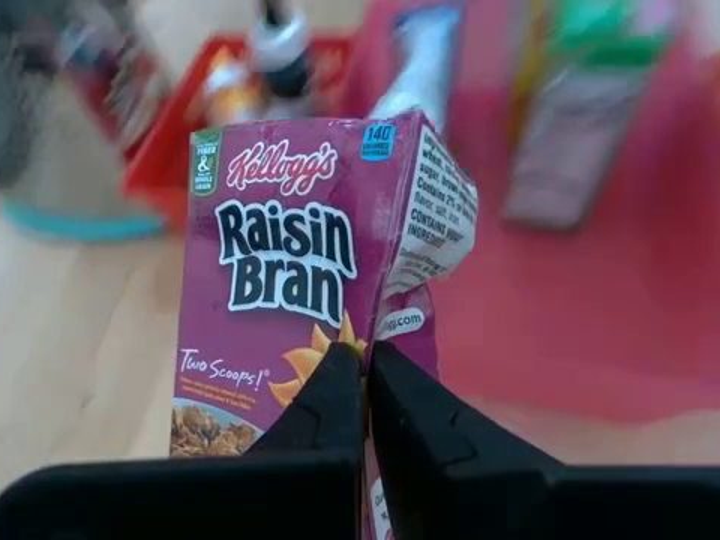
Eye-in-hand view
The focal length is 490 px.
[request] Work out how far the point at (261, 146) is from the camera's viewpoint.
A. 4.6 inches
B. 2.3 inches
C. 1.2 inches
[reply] A. 4.6 inches
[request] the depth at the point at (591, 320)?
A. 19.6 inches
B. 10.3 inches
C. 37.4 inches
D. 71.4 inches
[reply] B. 10.3 inches
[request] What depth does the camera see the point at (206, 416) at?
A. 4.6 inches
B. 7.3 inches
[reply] A. 4.6 inches
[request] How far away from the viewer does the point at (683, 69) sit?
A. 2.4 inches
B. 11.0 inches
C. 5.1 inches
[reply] B. 11.0 inches
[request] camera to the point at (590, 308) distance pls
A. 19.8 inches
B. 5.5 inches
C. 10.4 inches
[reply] C. 10.4 inches
